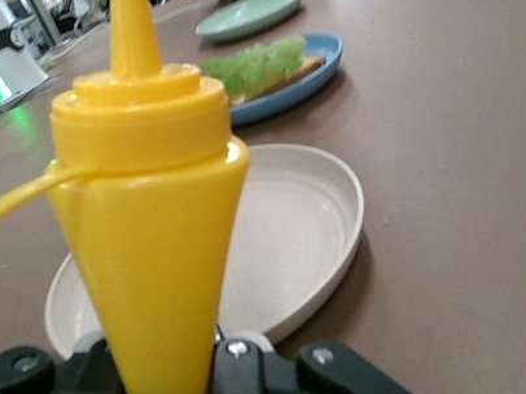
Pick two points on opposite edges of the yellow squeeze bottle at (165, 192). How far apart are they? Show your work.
Actual size ≈ 3.7 cm
Edges: (47, 171), (235, 205)
Size in the image = √((235 − 47)² + (205 − 171)²) = 191 px
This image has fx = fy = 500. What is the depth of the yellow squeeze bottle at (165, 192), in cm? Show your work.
Depth = focal length × actual size ÷ size in the image = 500 × 3.7 ÷ 191 = 9.7 cm
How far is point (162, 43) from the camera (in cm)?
103.0
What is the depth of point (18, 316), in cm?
33.8
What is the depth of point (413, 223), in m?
0.273
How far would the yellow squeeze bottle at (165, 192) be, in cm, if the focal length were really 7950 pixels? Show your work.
Depth = focal length × actual size ÷ size in the image = 7950 × 3.7 ÷ 191 = 154.0 cm
